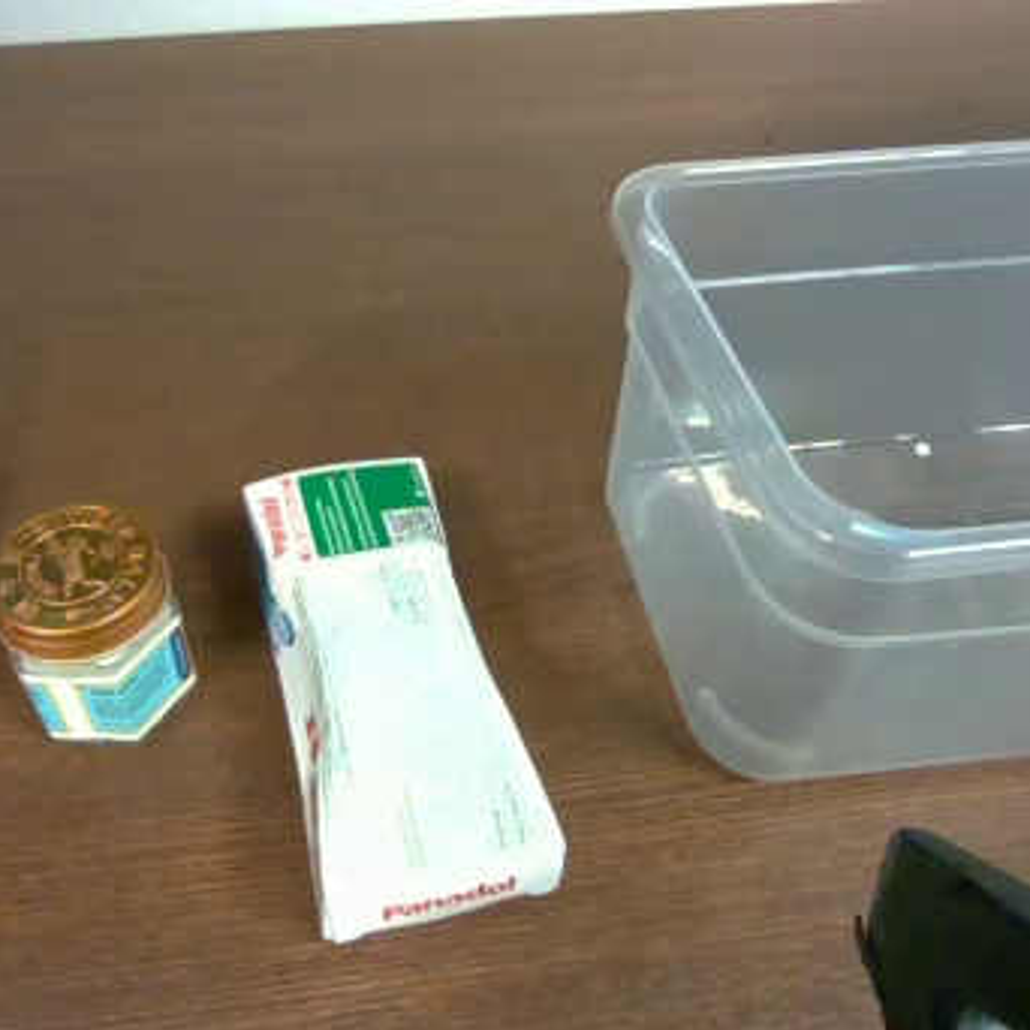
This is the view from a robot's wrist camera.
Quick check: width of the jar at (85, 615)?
That'd be about 0.038 m.
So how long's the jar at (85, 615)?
It's about 0.058 m long.
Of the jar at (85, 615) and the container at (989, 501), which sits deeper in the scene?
The container is deeper.
